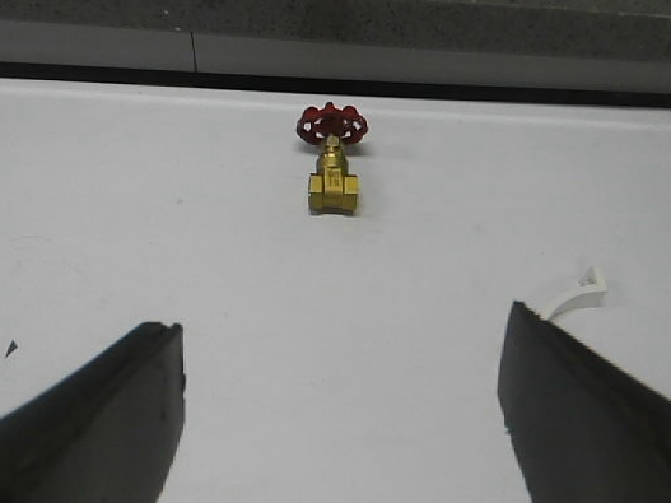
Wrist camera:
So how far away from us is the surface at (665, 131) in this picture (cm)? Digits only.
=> 52.0
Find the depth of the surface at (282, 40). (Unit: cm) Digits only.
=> 47.4
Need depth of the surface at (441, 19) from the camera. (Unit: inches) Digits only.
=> 17.7
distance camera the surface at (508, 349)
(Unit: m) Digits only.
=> 0.122
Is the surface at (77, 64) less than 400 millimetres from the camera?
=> no
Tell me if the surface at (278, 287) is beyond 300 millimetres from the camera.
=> yes
